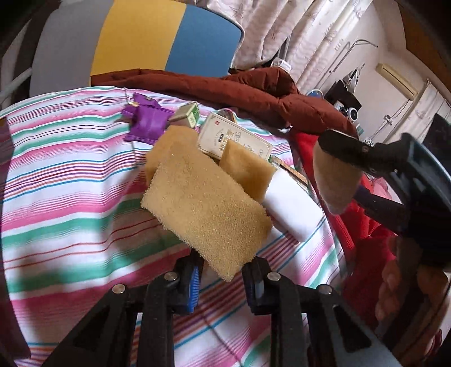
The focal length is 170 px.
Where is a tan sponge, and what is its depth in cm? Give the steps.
Pixel: (196, 200)
Endpoints: (158, 166), (255, 253)
Apparent span = √((255 - 158)² + (253 - 166)²) = 130 px
Real span ≈ 6.6 cm
Distance from the camera = focal length · real span / apparent span = 170 · 6.6 / 130 = 8.6 cm
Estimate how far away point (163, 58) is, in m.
0.61
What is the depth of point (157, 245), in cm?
13.8
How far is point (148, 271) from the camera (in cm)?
12.2
